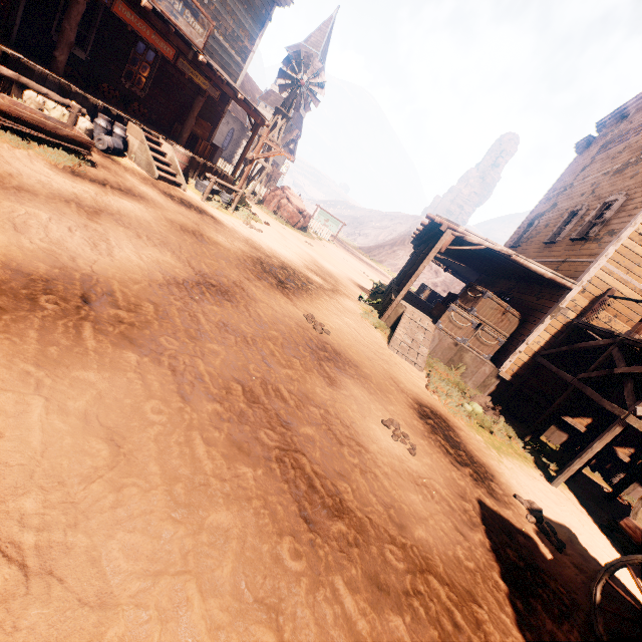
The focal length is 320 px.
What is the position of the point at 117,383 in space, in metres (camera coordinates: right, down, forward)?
(-1.56, 0.48, 2.46)

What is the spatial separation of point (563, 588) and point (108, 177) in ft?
33.2

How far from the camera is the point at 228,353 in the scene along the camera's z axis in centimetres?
373

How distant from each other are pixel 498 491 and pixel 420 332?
526 centimetres

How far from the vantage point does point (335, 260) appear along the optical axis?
19984 mm

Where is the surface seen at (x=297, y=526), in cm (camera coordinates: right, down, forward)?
(-17, 147, 230)

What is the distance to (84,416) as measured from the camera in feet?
6.84

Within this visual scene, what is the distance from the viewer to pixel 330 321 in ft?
24.2

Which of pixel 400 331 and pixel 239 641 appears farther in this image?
pixel 400 331

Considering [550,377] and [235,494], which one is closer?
[235,494]

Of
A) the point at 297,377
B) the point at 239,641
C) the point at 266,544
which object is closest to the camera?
the point at 239,641

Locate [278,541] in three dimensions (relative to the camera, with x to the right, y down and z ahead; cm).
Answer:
(-28, 145, 212)

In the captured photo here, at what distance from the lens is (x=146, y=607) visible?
1.46m

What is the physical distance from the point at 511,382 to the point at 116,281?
10529 millimetres

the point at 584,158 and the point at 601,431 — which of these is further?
the point at 584,158

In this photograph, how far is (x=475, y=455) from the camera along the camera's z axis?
18.1 feet

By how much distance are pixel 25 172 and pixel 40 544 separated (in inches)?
219

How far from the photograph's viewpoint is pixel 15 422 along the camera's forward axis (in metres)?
1.82

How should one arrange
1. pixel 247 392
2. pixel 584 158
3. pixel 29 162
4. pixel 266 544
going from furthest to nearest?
pixel 584 158 → pixel 29 162 → pixel 247 392 → pixel 266 544

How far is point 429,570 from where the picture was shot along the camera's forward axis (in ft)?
8.77

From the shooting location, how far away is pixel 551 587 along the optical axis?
137 inches

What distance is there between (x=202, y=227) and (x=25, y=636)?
7.83m

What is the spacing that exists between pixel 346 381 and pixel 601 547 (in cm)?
499
